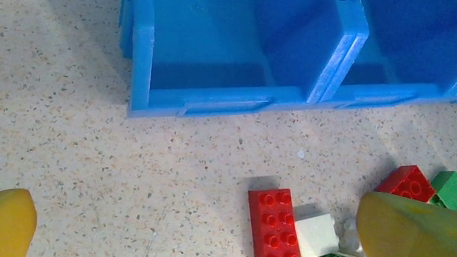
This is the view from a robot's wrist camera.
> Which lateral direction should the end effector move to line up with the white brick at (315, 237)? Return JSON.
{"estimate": "right"}
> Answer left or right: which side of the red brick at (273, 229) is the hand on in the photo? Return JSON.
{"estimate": "left"}
